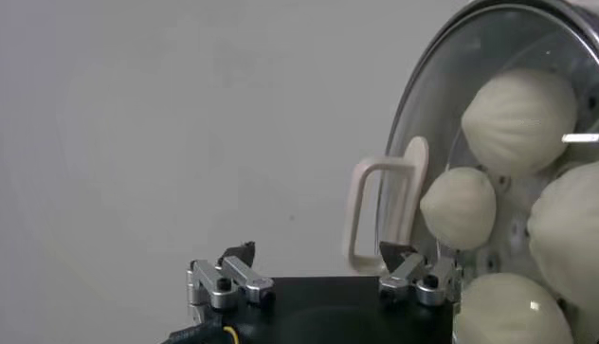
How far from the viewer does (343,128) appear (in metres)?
0.536

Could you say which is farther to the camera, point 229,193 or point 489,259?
point 229,193

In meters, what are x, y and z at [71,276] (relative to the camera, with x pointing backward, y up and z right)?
(-0.564, -0.190, -0.416)

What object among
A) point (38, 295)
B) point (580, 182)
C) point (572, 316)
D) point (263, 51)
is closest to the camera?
point (580, 182)

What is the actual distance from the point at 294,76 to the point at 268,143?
12.2cm

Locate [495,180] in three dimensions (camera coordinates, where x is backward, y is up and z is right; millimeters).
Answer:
(-271, -7, 172)

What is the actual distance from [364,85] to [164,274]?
1.593 feet

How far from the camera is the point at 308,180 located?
21.39 inches

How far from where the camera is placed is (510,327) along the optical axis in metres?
0.189

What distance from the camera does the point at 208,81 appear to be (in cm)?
53.5

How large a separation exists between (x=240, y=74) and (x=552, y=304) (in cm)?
49.4

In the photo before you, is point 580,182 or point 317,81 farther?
point 317,81

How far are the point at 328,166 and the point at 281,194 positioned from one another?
0.095m

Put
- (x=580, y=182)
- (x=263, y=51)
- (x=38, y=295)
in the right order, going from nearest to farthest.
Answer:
1. (x=580, y=182)
2. (x=263, y=51)
3. (x=38, y=295)

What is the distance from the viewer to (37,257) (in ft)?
1.845

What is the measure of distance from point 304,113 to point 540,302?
0.415 meters

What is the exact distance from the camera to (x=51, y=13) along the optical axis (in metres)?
0.535

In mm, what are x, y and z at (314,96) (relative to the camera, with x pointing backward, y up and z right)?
(-532, 129, 25)

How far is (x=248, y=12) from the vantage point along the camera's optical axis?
1.701ft

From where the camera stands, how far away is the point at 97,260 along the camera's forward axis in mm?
561

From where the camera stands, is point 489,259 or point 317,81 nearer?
point 489,259

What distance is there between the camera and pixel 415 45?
52.6 cm

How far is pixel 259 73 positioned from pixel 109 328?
0.536 m
